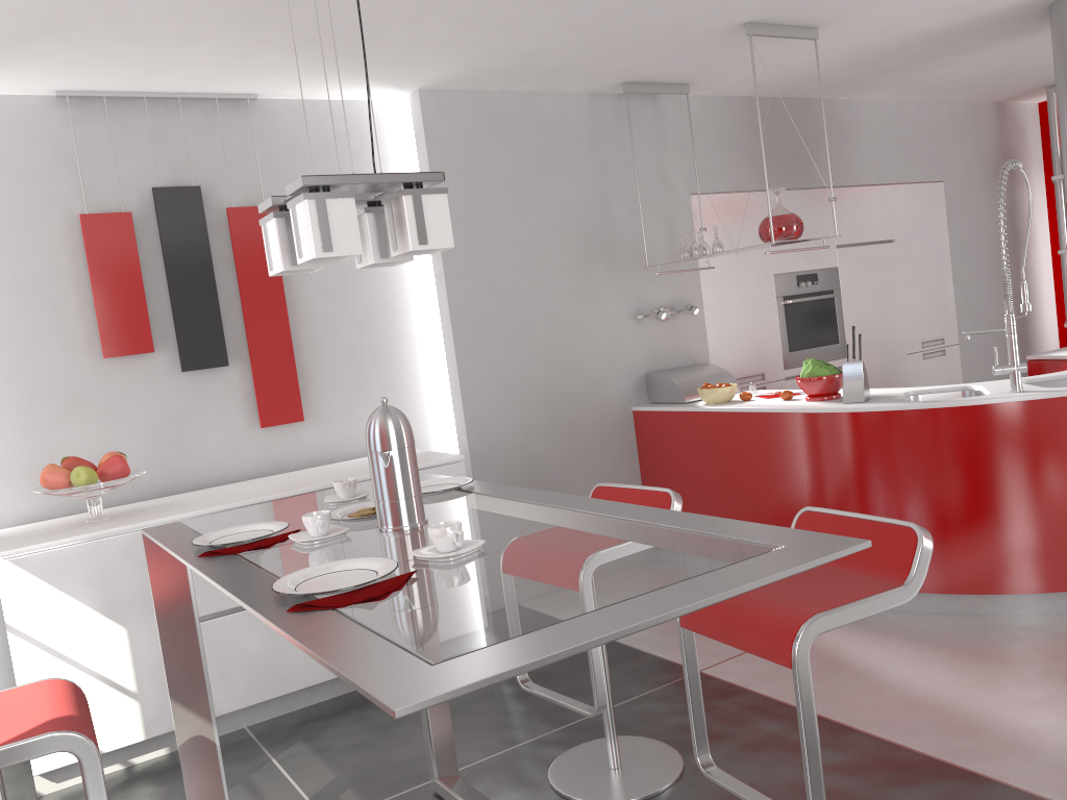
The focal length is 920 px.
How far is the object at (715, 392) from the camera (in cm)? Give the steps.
Opposite edges: (697, 392), (737, 392)
Actual size: about 20.3 cm
Size in the image = 737 - 697 = 40 px
Distance = focal length * actual size / size in the image = 920 * 20.3 / 40 = 466.9 cm
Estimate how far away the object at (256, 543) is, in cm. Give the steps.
Opposite edges: (200, 556), (300, 529)
Actual size: about 22.3 cm
Size in the image = sqrt((300 - 200)^2 + (556 - 529)^2) = 104 px
Distance = focal length * actual size / size in the image = 920 * 22.3 / 104 = 197.3 cm
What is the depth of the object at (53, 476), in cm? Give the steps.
Opposite edges: (39, 476), (70, 476)
Actual size: about 11.5 cm
Size in the image = 70 - 39 = 31 px
Distance = focal length * actual size / size in the image = 920 * 11.5 / 31 = 341.3 cm
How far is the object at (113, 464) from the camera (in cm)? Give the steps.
Opposite edges: (96, 470), (127, 462)
Actual size: about 12.4 cm
Size in the image = sqrt((127 - 96)^2 + (470 - 462)^2) = 32 px
Distance = focal length * actual size / size in the image = 920 * 12.4 / 32 = 356.5 cm
